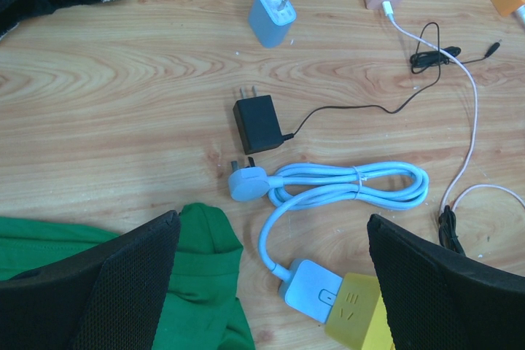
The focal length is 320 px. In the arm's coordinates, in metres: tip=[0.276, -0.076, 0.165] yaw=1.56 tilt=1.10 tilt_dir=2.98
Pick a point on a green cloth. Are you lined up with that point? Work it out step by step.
Green cloth: pixel (178, 292)
Going straight down, the gripper lands at: (229, 229)
Offset right in the picture ≈ -0.040 m
Offset up in the picture ≈ -0.051 m
Picture right, in the arm's axes = (cos(yaw), sin(yaw)) = (cos(1.56), sin(1.56)) = (0.011, 1.000)
Picture up, in the arm's axes = (-sin(yaw), cos(yaw)) = (-1.000, 0.011)
Move = offset right · picture right + offset up · picture up = -0.040 · (0.011, 1.000) + (-0.051) · (-1.000, 0.011) = (0.051, -0.041) m
New position = tip + move = (0.276, -0.076) + (0.051, -0.041) = (0.327, -0.117) m
Distance to move = √(0.051² + (-0.041)²) = 0.065 m
Lined up (within 0.02 m)? 0.065 ≥ 0.02, so no
